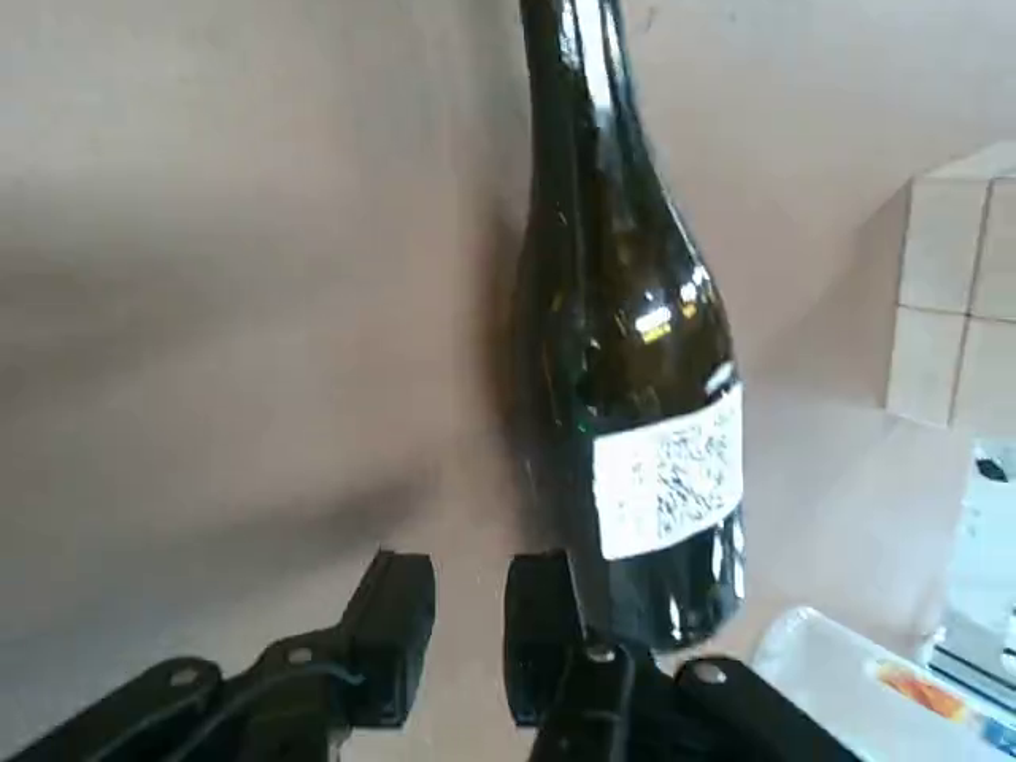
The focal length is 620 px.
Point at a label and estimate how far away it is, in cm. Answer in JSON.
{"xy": [669, 467], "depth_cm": 21.3}
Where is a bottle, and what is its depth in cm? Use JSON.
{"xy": [626, 350], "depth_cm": 20.3}
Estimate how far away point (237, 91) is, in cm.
17.3
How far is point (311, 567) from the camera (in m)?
0.23
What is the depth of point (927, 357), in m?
0.49
